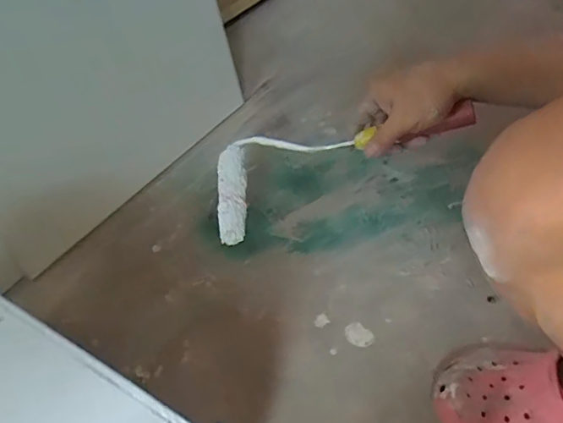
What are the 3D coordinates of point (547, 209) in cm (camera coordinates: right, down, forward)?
(14.8, -0.1, 26.3)

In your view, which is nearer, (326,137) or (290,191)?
(290,191)

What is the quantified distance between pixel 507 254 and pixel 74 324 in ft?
1.805

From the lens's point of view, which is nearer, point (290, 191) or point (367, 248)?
point (367, 248)

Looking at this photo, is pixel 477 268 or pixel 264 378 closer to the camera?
pixel 264 378

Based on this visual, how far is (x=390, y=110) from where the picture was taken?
474 millimetres

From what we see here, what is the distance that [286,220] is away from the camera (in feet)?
2.510

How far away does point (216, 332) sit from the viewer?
0.624 m

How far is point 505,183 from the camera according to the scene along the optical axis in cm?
28.6

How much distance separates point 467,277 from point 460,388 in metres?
0.194

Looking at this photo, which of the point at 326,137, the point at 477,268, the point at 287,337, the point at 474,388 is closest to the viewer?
the point at 474,388

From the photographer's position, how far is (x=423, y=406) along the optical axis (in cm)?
56.1

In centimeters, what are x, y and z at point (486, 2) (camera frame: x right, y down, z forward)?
(64.1, -65.5, 147.5)

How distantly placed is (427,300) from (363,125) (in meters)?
0.282

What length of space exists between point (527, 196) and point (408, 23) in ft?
4.171

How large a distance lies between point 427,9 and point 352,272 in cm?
105.8

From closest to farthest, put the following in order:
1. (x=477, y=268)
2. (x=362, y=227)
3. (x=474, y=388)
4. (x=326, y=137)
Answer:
(x=474, y=388) → (x=477, y=268) → (x=362, y=227) → (x=326, y=137)

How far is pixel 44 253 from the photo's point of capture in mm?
782

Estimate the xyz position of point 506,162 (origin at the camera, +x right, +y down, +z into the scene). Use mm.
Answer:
(136, -29, 285)

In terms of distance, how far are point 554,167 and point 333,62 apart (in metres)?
1.034

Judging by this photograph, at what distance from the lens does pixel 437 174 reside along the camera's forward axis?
2.719ft

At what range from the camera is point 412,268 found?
69.6cm

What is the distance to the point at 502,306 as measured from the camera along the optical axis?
651 mm
